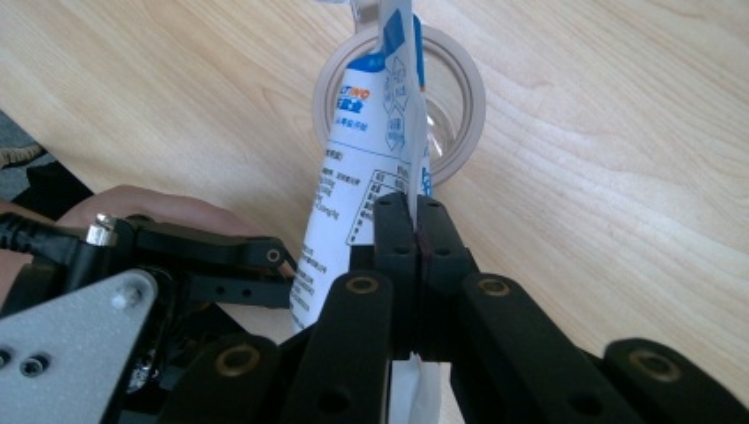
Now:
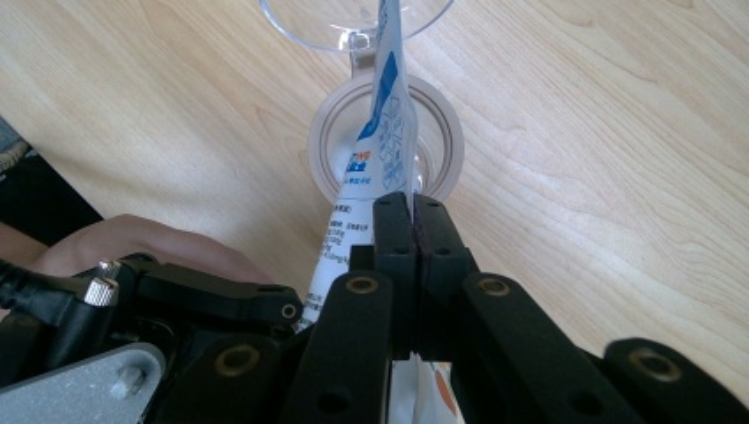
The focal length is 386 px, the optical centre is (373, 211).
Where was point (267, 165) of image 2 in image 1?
[277, 147]
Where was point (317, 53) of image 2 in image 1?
[320, 24]
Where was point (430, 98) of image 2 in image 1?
[443, 46]
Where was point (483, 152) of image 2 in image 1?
[507, 114]
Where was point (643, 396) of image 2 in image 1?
on the gripper
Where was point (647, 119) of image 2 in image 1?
[693, 60]
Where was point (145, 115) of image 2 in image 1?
[151, 106]
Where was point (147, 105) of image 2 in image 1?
[152, 95]
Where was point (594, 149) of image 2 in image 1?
[632, 100]
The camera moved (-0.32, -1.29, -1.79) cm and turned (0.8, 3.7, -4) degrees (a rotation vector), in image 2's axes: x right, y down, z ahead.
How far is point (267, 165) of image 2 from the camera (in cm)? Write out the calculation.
Match in image 1: (277, 147)
Lens distortion: small
With the camera's turn undone = (277, 147) rotated by (-0.8, -3.7, 4) degrees = (255, 144)
Parallax in y = 144 - 165 = -21 px
Pixels from centre = 144 - 211 = -67 px
Depth = (focal length · move down - pixels from centre · move ahead) / parallax = (386 · (-1.29) - (-67) · (-1.79)) / (-21) = (-497.94 - 119.93) / (-21) = -617.87 / (-21) = 29.4 cm
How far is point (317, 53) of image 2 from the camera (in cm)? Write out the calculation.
Match in image 1: (320, 24)
Lens distortion: small
With the camera's turn undone = (320, 24) rotated by (-0.8, -3.7, 4) degrees = (308, 25)
Parallax in y = 25 - 53 = -28 px
Pixels from centre = 25 - 211 = -186 px
Depth = (focal length · move down - pixels from centre · move ahead) / parallax = (386 · (-1.29) - (-186) · (-1.79)) / (-28) = (-497.94 - 332.94) / (-28) = -830.88 / (-28) = 29.7 cm
